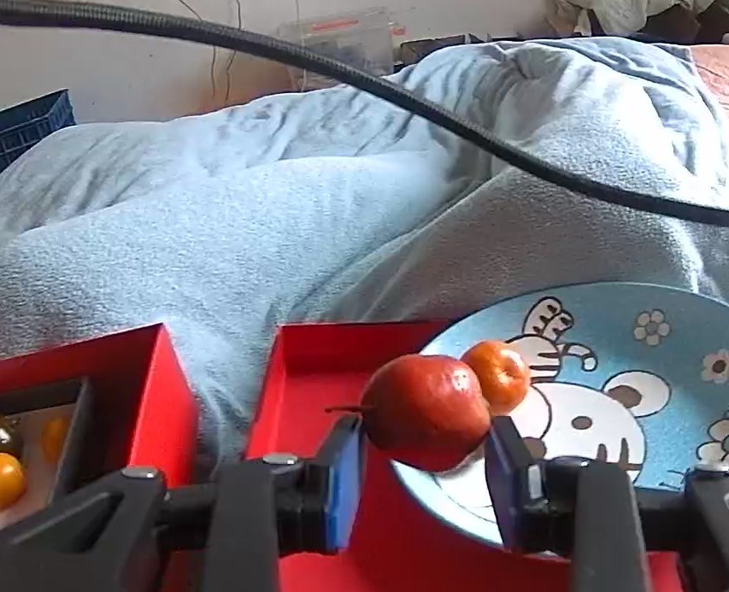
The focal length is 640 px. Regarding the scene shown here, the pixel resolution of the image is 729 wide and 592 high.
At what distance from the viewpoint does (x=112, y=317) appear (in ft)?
1.23

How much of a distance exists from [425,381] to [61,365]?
0.943 feet

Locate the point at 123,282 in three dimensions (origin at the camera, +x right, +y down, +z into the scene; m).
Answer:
(-0.153, -0.008, 0.385)

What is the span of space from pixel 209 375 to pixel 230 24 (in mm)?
1675

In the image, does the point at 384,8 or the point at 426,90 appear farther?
the point at 384,8

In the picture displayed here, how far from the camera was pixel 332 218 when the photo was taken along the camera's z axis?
547mm

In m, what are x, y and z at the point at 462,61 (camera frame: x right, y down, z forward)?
(0.175, -0.432, 1.112)

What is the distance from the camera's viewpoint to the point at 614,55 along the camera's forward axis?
1117mm

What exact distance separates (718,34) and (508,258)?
6.700 ft

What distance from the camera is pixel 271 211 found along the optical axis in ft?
1.64

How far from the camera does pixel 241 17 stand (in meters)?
1.81

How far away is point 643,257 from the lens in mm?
359

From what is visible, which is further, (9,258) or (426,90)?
(426,90)

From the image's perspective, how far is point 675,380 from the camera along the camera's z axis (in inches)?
12.28

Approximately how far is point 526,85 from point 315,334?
22.17 inches

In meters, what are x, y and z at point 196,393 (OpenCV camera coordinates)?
(-0.106, 0.060, 0.388)

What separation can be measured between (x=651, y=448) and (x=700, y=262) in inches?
6.10

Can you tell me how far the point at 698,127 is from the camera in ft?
2.50

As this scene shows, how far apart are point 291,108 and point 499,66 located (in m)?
0.36

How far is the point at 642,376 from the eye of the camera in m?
0.32

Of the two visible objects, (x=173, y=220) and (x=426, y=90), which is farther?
(x=426, y=90)

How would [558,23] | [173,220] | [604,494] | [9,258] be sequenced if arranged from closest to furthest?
1. [604,494]
2. [9,258]
3. [173,220]
4. [558,23]

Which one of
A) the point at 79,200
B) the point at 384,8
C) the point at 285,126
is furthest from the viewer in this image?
the point at 384,8
